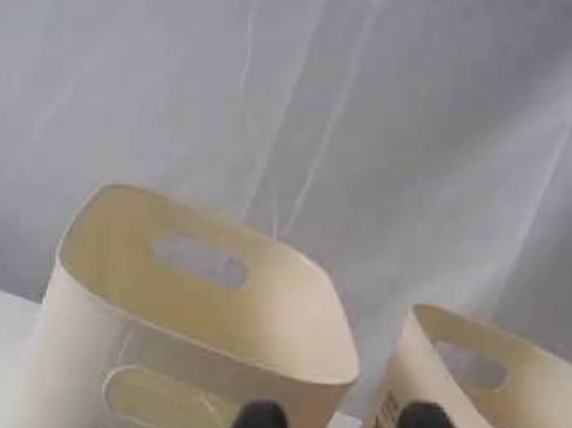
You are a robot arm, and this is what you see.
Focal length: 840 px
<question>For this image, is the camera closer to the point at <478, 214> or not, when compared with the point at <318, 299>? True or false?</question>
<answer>false</answer>
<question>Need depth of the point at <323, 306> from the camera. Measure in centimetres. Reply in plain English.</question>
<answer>I'd estimate 58.9 centimeters.</answer>
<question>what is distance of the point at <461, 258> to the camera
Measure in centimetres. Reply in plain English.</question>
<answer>It's roughly 79.7 centimeters from the lens.</answer>
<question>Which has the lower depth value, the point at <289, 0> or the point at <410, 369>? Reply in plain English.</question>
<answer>The closer one is the point at <410, 369>.</answer>
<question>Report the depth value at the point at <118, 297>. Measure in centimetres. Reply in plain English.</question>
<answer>Maybe 64.6 centimeters.</answer>
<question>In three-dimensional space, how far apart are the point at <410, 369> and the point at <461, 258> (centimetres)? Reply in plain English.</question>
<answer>Estimated: 23.4 centimeters.</answer>
